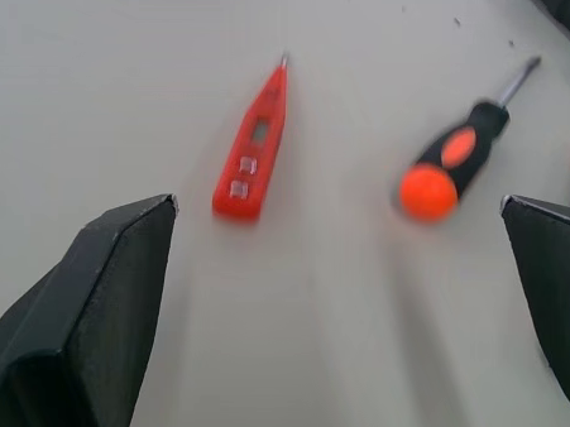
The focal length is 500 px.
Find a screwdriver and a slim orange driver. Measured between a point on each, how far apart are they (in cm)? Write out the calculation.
Screwdriver: pixel (436, 180), depth ≈ 18.5 cm
Slim orange driver: pixel (240, 192), depth ≈ 17.6 cm
Offset in the image plane ≈ 7.2 cm
Depth offset = 18.5 - 17.6 = 0.9 cm
Straight-line distance = √(offset in the image plane² + depth offset²) = √(7.2² + 0.9²) = 7.3 cm
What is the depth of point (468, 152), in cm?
19.8
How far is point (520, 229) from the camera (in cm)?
9.8
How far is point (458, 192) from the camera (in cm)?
18.8
